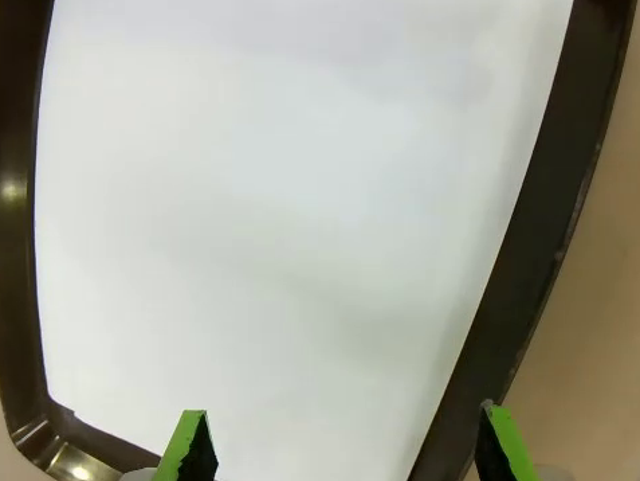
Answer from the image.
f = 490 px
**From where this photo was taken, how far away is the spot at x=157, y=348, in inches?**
approximately 10 inches

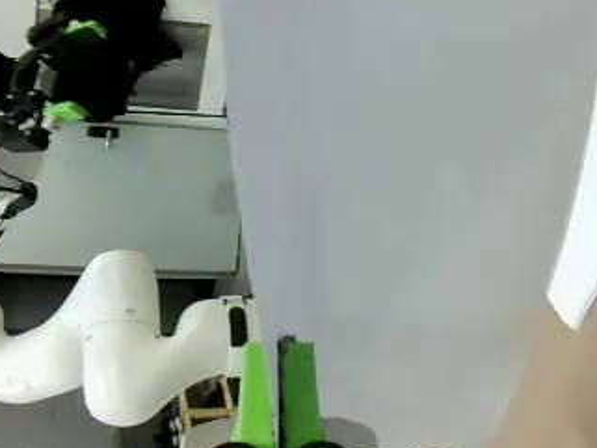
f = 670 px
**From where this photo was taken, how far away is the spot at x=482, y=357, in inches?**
approximately 8 inches

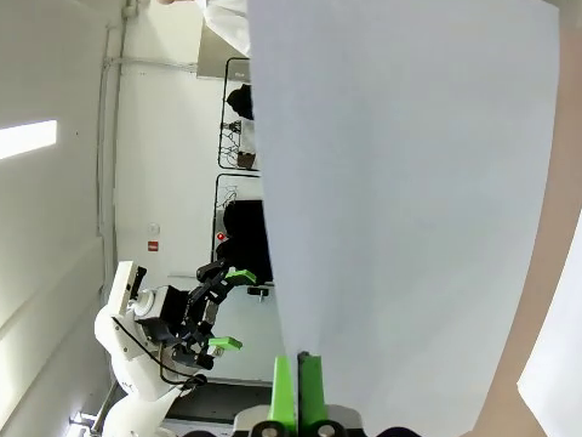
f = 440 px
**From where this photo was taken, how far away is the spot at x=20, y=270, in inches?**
approximately 103 inches

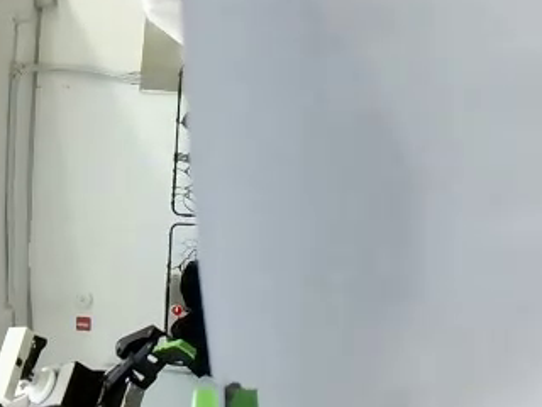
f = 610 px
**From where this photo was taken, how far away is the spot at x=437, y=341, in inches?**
approximately 7 inches

